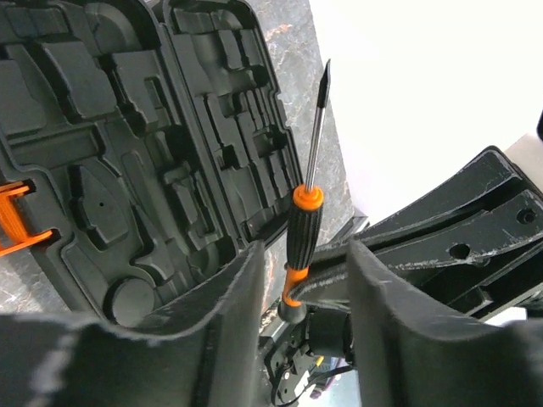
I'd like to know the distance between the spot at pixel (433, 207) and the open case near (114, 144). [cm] Roughly 23.3 centimetres.
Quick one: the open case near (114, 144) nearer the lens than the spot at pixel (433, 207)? Nope.
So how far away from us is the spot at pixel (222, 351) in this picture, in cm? Roughly 7.4 centimetres.
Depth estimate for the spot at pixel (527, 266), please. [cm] Roughly 16.8 centimetres.
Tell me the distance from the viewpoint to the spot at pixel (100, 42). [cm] Roughly 28.8 centimetres.
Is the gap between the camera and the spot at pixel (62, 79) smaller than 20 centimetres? Nope.
